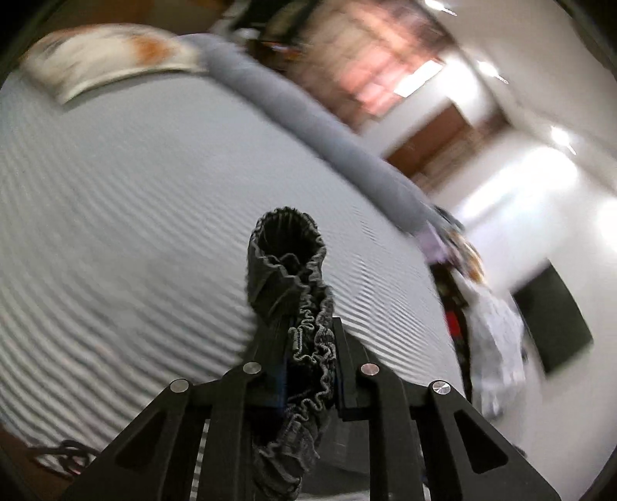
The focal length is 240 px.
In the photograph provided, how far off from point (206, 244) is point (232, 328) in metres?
0.120

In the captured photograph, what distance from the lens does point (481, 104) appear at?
2354mm

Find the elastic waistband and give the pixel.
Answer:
[289, 262]

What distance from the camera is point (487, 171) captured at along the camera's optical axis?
8.401 ft

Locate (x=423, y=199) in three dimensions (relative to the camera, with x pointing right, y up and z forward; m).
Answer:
(0.595, 0.315, 1.112)

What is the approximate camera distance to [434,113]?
105.52 inches

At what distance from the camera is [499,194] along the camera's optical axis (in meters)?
2.247

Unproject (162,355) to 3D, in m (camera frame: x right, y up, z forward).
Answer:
(-0.145, -0.094, 0.187)

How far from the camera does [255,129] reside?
2.128 feet

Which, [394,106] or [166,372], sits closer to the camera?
[166,372]

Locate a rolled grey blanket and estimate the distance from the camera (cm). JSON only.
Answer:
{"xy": [328, 135], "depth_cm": 88.1}

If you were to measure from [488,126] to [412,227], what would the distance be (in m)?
3.305

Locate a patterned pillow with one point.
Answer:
(108, 58)

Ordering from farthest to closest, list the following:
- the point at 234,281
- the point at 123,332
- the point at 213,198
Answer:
the point at 213,198
the point at 234,281
the point at 123,332

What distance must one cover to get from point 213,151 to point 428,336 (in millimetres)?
806

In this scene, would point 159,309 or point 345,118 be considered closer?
point 159,309

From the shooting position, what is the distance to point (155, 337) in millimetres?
191

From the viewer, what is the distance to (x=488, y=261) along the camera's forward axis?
203.7 cm

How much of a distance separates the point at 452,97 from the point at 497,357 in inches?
136.12

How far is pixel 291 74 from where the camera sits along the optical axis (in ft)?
8.179
